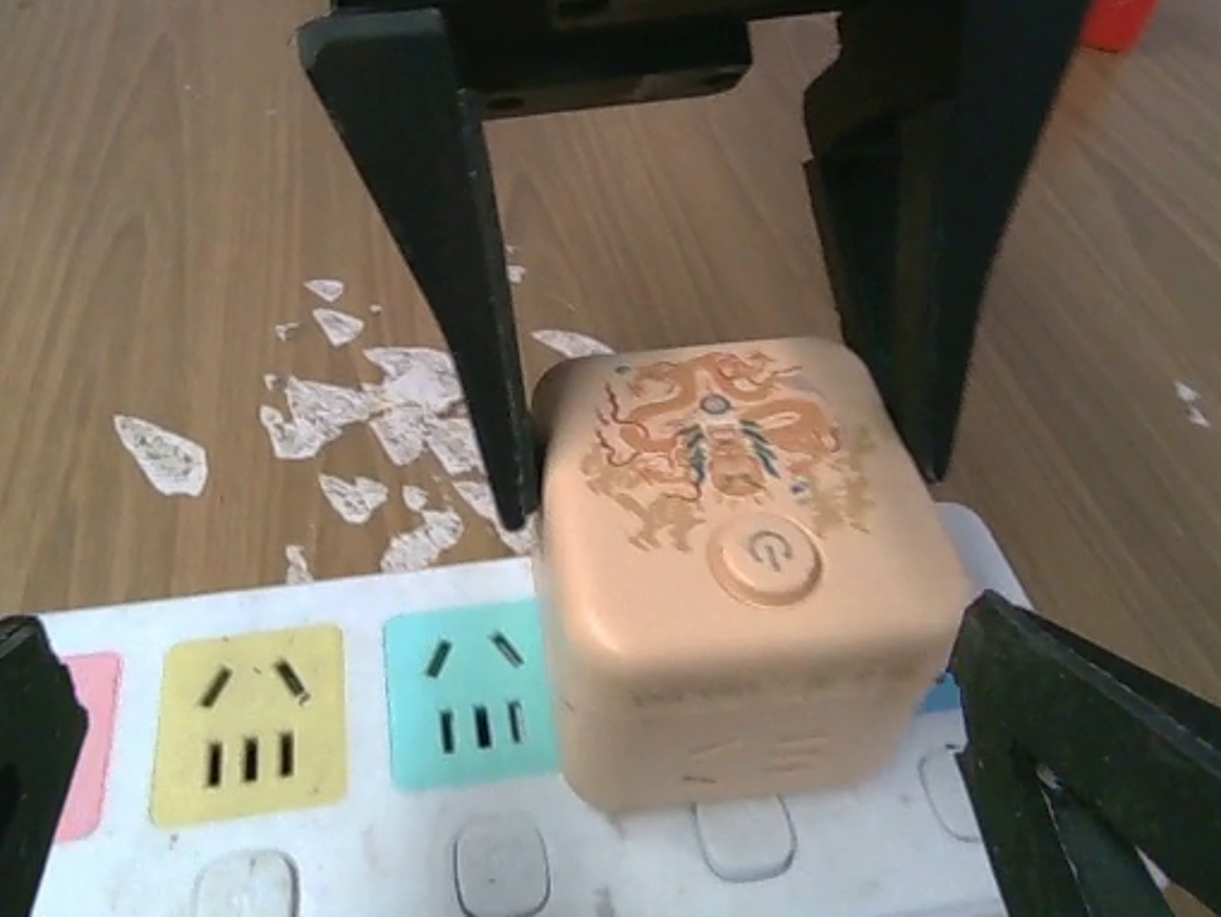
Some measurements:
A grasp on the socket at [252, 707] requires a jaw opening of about 3.4 cm.
